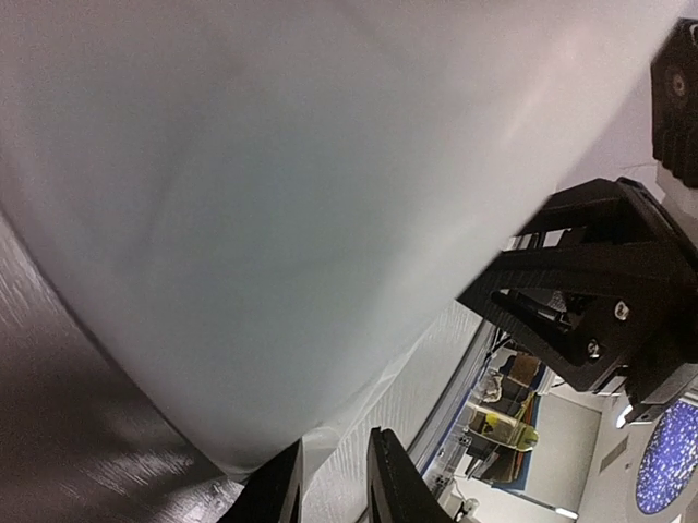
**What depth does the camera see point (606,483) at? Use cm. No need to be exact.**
296 centimetres

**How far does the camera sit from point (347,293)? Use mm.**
98 millimetres

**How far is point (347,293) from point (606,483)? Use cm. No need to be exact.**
498 centimetres

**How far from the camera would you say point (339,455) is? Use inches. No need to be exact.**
5 inches

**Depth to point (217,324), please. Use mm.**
66 millimetres

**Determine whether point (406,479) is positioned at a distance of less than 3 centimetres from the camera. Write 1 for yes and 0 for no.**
0

